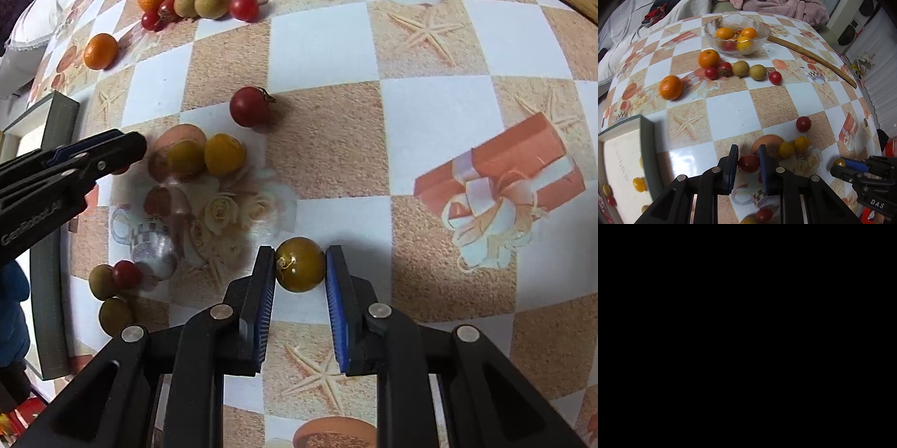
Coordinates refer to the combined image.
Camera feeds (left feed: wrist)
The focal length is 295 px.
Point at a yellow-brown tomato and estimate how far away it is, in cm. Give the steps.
Pixel: (300, 263)
Opposite edges: (299, 236), (301, 293)
Apparent size = √((301 − 299)² + (293 − 236)²) = 57 px
Physical size ≈ 2.3 cm
Distance = focal length × physical size ÷ apparent size = 295 × 2.3 ÷ 57 = 11.9 cm
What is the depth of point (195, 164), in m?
0.164
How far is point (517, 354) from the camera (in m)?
0.100
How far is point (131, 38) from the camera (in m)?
0.236
